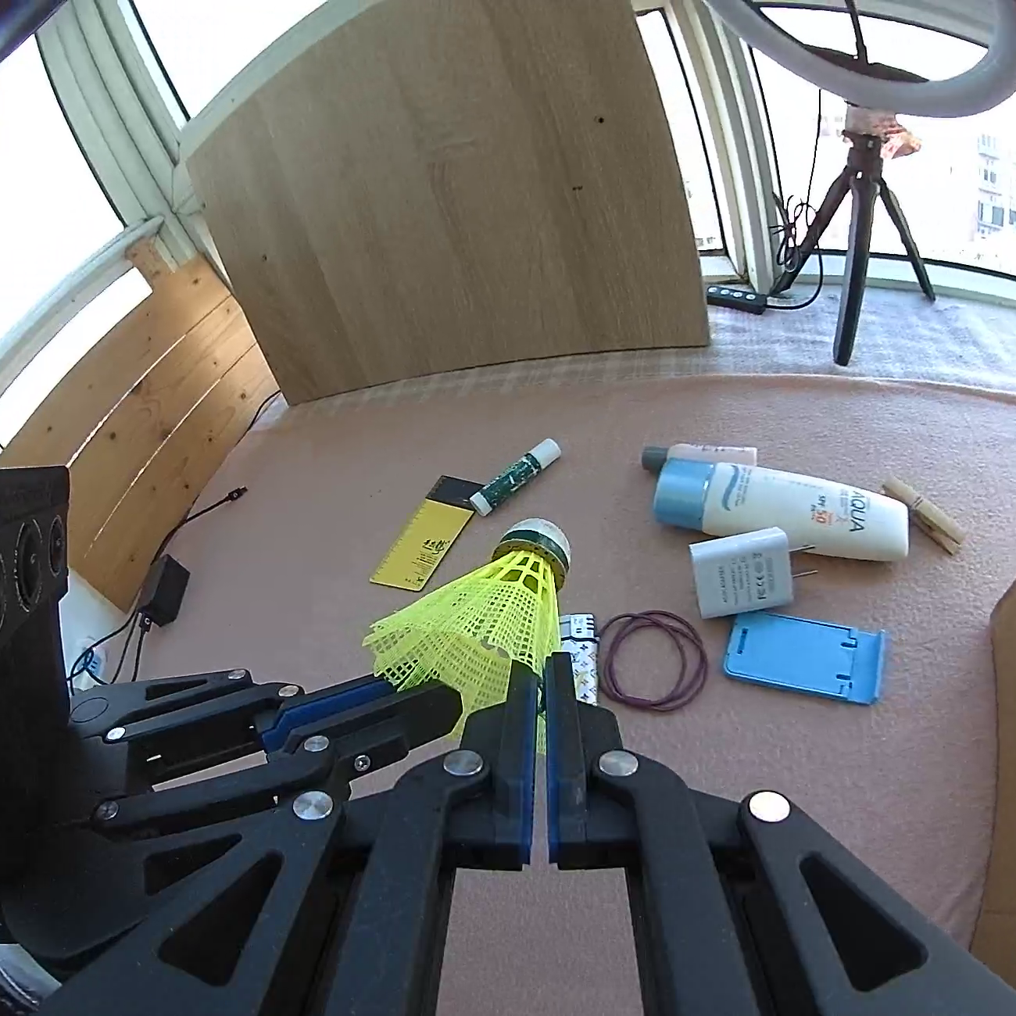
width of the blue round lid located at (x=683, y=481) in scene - 2.7 cm
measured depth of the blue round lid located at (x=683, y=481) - 25.3 cm
